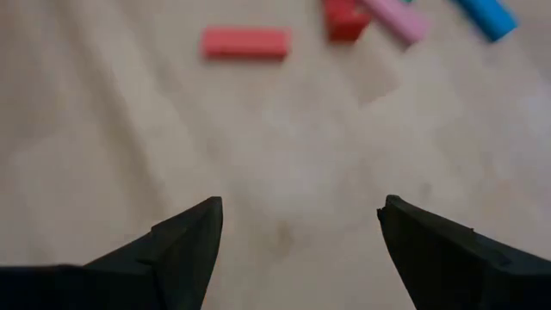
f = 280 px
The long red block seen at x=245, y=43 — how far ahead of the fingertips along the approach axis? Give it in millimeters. 170 millimeters.
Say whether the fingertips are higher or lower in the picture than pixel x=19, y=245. Higher.
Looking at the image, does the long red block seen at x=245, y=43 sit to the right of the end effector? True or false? False.
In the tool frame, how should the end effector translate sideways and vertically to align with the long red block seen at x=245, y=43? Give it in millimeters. Left by 39 millimeters, up by 64 millimeters.
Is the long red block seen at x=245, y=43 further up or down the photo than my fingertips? Up.
